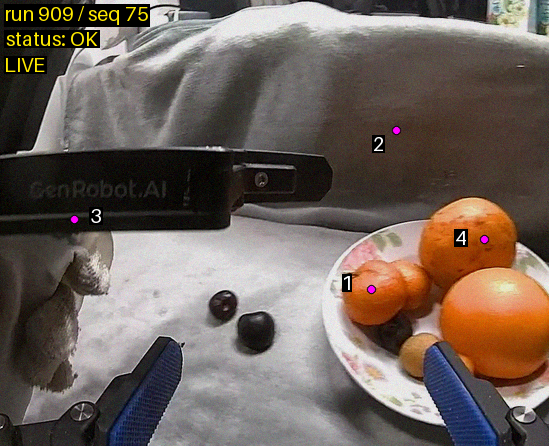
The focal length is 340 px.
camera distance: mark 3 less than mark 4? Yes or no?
yes

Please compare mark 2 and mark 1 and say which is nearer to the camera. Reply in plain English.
Closer: mark 1

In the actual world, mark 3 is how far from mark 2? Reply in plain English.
About 242 millimeters, straight-line.

